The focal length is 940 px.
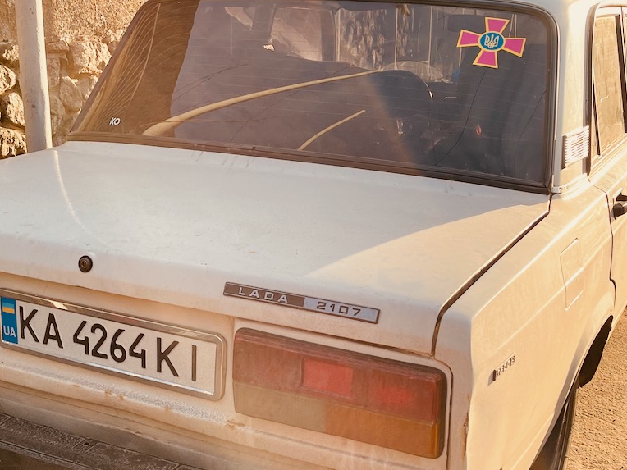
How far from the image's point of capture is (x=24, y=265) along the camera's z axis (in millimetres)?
2258

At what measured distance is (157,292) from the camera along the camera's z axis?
6.93 ft

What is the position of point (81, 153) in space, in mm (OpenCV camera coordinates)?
(-797, -279, 3178)

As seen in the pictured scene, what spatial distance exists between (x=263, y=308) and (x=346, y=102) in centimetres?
116

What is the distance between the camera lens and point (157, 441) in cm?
228

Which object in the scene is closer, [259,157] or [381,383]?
[381,383]

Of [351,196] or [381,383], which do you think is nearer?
[381,383]

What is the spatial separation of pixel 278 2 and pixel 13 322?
1473mm

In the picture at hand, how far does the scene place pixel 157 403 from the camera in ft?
7.25

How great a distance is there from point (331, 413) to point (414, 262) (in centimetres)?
40

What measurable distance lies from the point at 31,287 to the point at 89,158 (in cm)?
89

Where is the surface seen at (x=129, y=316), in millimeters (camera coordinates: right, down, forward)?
(-440, 194, 2198)

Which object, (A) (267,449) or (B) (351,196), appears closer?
(A) (267,449)

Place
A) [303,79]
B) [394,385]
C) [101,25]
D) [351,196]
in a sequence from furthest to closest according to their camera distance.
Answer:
[101,25]
[303,79]
[351,196]
[394,385]

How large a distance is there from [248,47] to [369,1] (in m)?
0.43

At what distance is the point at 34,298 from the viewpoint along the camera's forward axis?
7.54 ft

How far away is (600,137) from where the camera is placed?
315 centimetres

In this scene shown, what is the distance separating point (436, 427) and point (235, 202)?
0.91m

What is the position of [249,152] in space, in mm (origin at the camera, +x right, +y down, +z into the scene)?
(-206, -259, 2976)

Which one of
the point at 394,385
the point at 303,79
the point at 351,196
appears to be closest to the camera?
the point at 394,385

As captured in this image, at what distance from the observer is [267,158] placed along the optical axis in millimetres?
2938

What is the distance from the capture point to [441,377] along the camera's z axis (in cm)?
192

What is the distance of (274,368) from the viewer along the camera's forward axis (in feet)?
6.67
